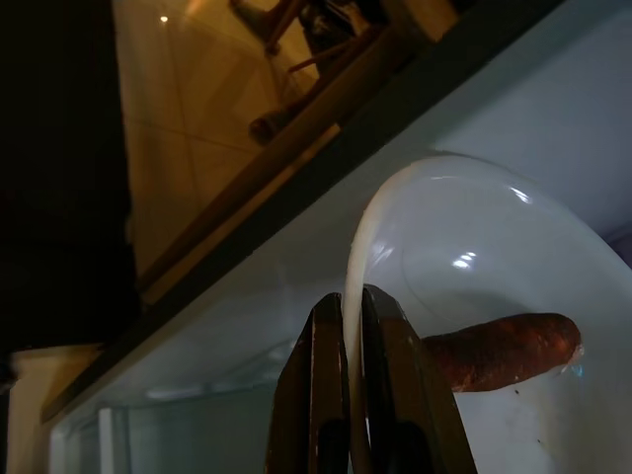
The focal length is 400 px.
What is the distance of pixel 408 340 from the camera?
3.14 inches

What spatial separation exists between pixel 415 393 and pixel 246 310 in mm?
239

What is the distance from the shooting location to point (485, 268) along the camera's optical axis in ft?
0.550

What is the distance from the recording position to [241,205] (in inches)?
28.00

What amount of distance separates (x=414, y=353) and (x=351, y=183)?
0.372ft

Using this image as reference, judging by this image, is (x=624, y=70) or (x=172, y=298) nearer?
(x=624, y=70)

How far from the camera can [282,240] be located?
0.219 m

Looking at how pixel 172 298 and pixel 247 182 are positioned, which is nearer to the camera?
pixel 172 298

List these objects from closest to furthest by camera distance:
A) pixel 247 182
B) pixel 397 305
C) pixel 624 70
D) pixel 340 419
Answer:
pixel 340 419, pixel 397 305, pixel 624 70, pixel 247 182

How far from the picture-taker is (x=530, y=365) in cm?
13.7

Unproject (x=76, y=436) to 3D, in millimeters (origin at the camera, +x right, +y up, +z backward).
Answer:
(-340, -293, -562)

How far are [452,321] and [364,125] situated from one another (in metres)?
0.090

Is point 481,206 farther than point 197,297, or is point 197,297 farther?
point 197,297

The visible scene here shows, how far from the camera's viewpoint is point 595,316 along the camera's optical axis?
6.38 inches

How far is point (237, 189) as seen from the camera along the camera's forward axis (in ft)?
2.236

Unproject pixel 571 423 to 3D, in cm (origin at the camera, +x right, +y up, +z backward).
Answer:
(10.2, -7.7, -15.8)

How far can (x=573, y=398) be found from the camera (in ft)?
0.523

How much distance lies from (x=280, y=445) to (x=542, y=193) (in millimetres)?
143

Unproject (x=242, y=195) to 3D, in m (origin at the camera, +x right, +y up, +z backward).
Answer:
(-0.127, 0.062, -0.688)

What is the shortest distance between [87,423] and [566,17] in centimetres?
63.8

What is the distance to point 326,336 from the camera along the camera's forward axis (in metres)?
0.082

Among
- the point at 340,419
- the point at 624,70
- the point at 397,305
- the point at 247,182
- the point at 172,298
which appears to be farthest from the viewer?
the point at 247,182

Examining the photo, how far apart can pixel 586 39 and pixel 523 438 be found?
0.147 m
